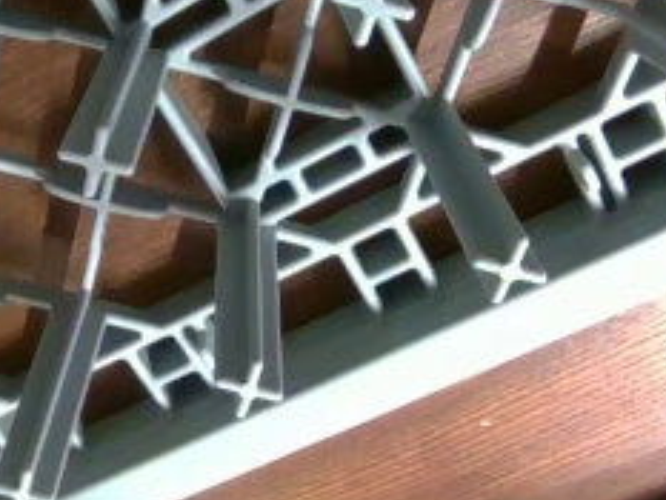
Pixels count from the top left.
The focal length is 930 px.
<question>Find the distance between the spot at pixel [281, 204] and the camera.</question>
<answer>24.1 cm.</answer>
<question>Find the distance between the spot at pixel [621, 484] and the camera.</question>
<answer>31.6 cm.</answer>
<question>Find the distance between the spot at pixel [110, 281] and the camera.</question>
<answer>26.4 cm.</answer>
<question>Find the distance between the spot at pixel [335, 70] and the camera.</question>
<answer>23.6 cm.</answer>
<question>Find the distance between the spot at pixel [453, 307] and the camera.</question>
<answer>25.1 cm.</answer>
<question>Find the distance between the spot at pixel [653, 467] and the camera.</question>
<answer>31.3 cm.</answer>
